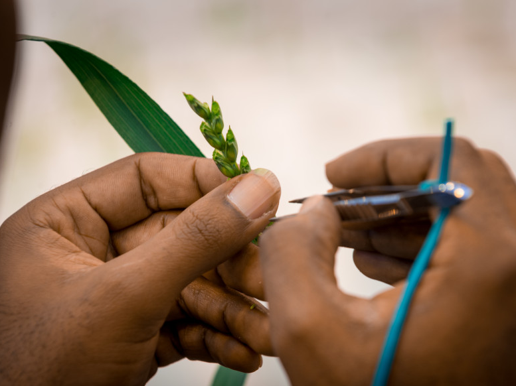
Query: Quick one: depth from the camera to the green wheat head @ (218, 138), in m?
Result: 0.207
